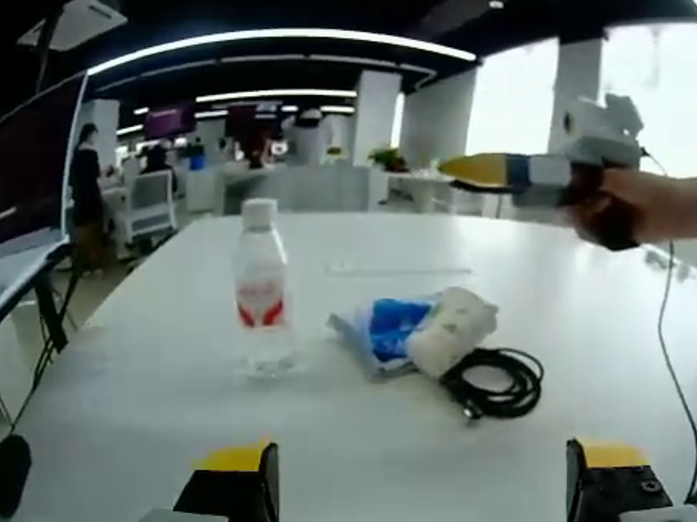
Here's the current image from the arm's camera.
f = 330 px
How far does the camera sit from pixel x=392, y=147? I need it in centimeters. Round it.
370 cm

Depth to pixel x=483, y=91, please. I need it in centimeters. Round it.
375 cm

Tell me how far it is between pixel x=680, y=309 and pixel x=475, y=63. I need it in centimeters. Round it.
460 cm

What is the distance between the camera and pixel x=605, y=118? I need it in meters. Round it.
0.19 m

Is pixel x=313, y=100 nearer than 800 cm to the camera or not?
yes

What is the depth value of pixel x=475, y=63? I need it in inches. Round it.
151 in

